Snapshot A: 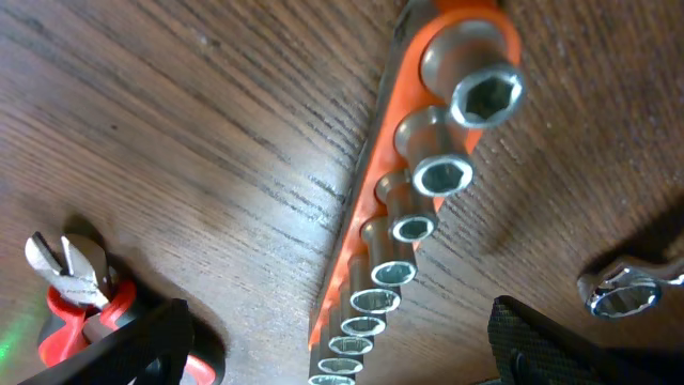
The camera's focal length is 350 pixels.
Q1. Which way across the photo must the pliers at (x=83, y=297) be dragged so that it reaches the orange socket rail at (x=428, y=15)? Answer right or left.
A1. right

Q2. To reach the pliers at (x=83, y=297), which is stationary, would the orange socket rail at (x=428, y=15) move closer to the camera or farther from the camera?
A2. farther

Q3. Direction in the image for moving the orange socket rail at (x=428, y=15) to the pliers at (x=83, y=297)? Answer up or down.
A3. down

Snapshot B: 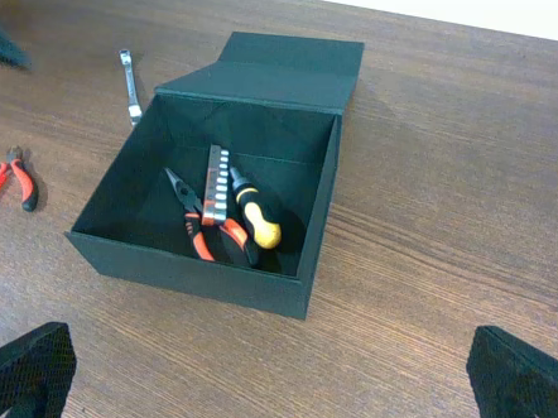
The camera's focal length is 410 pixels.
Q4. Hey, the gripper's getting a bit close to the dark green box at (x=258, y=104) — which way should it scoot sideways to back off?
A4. right

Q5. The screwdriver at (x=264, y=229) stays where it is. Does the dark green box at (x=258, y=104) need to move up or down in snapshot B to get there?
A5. down

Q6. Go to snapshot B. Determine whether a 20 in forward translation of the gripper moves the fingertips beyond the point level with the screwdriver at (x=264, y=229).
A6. yep

